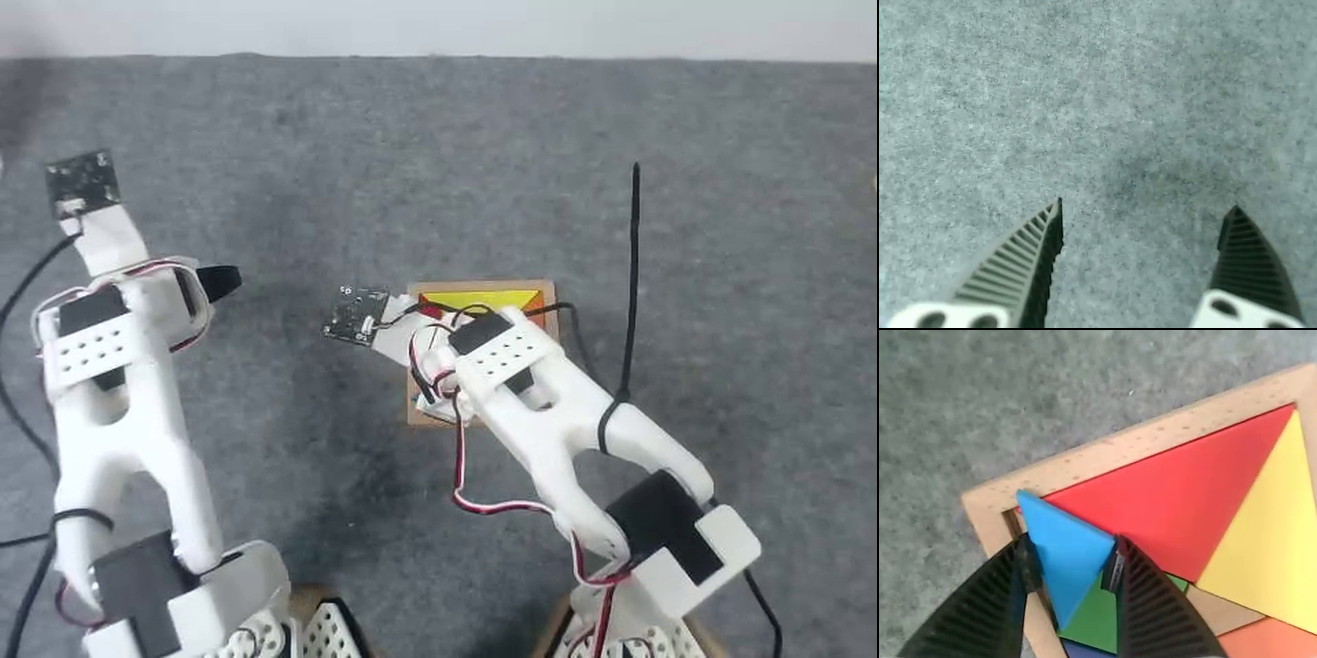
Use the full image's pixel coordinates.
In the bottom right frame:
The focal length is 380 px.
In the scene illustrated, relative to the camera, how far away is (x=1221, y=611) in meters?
0.15

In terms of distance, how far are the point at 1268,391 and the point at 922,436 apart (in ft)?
0.39

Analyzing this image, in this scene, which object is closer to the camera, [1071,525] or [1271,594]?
[1071,525]

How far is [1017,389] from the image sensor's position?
0.433 feet

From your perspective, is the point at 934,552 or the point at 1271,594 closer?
the point at 934,552

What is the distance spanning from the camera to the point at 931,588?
13.3cm

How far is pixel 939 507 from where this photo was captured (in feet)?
0.43

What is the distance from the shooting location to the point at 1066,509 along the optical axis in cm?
13.0

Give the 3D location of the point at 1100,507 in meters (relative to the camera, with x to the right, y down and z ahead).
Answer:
(0.001, 0.005, 0.132)

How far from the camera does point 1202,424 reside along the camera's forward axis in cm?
13.2

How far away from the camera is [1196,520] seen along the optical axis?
14.0 cm

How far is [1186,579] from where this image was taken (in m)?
0.15

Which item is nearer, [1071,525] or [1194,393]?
[1071,525]

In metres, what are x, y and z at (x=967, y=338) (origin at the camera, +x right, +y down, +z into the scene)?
(-0.043, -0.051, 0.124)

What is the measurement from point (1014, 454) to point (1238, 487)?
0.08 m

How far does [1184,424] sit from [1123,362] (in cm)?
3.3

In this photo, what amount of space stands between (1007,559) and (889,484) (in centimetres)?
5.1

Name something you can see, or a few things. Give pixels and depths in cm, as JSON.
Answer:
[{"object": "blue wooden triangle", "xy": [1060, 536], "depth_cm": 12.4}, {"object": "square wooden tray", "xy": [1153, 443], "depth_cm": 13.1}]
